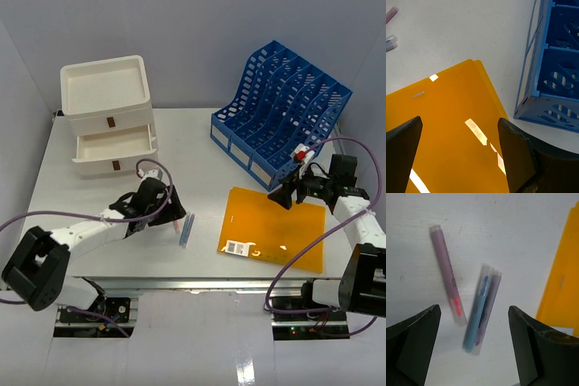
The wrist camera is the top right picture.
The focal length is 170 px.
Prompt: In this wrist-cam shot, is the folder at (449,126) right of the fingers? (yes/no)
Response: No.

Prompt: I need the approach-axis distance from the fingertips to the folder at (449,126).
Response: 2.5 in.

